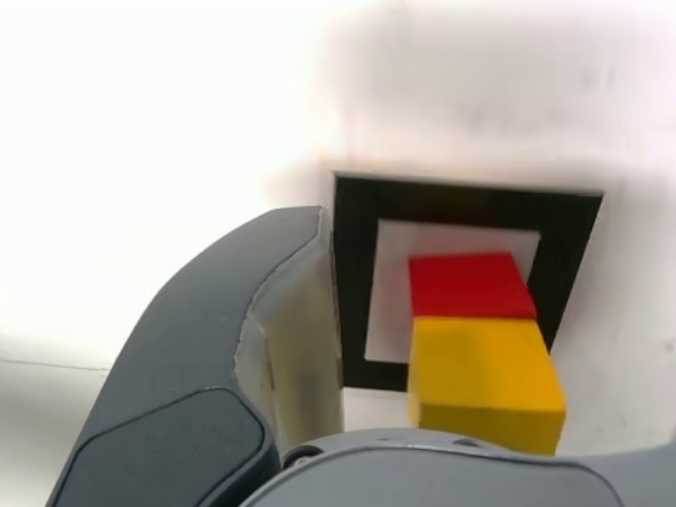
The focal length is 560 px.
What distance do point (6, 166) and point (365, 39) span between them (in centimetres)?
14.2

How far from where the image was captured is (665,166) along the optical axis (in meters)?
0.19

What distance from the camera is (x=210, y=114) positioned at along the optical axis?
0.630 feet

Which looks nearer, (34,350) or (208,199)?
(208,199)

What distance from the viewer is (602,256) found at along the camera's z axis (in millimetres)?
212

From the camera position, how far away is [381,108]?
188mm

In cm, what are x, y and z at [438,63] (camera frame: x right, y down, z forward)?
(3.2, -6.1, 18.0)

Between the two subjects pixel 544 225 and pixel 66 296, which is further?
pixel 66 296

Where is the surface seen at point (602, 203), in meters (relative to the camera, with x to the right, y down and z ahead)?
(0.095, -0.018, 0.201)

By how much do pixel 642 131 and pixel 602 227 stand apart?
0.04 m

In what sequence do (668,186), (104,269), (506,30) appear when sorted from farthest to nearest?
(104,269), (668,186), (506,30)

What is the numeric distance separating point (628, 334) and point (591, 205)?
0.07 meters

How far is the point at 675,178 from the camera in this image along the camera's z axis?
0.637 ft

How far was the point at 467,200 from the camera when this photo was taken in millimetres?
203

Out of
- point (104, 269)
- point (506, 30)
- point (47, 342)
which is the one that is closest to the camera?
point (506, 30)

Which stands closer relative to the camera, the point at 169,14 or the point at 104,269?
the point at 169,14

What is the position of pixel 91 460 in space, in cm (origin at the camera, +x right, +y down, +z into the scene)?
(-3.2, 2.7, 6.9)

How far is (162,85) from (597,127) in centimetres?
14.7

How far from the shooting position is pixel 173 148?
199mm

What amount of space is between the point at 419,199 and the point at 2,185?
16.0 centimetres

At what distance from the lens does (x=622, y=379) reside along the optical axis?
0.24m

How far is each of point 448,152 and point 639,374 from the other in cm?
13.5

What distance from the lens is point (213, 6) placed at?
0.17 meters
